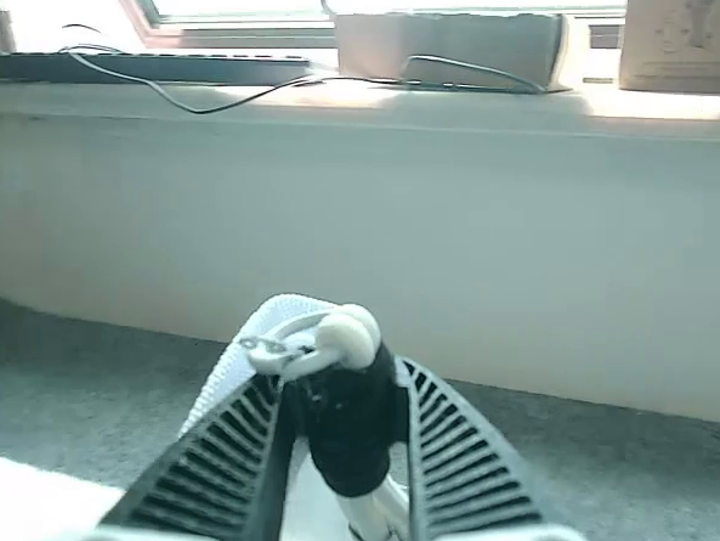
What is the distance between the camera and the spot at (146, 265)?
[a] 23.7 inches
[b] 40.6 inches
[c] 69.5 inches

a

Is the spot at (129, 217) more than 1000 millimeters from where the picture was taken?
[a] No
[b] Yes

a

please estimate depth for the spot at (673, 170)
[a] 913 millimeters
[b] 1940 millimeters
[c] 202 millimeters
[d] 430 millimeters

d

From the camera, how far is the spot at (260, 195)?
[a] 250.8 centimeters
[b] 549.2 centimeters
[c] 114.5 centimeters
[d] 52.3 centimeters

d

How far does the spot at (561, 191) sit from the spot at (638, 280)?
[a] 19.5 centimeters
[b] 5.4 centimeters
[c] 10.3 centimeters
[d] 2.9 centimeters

c

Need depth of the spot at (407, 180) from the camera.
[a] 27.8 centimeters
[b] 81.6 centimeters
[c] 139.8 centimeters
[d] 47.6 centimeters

d

